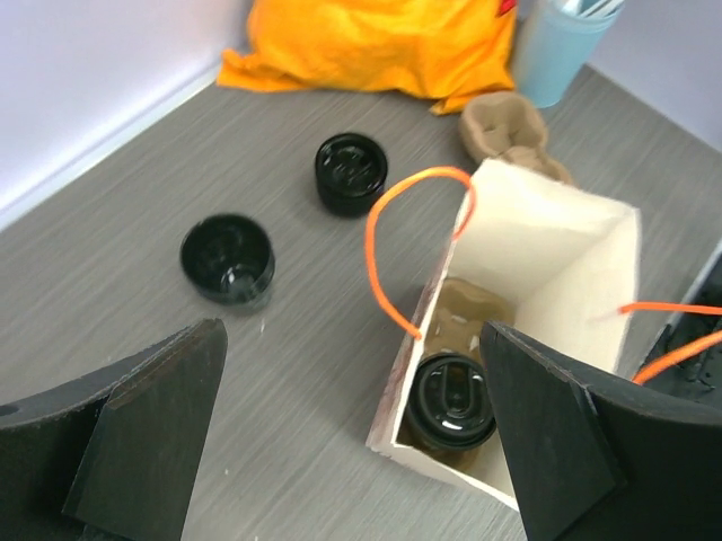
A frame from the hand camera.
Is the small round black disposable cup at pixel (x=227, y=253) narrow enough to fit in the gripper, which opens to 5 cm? nope
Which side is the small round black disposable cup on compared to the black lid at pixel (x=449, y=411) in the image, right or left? left
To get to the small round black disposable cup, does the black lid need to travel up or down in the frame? up
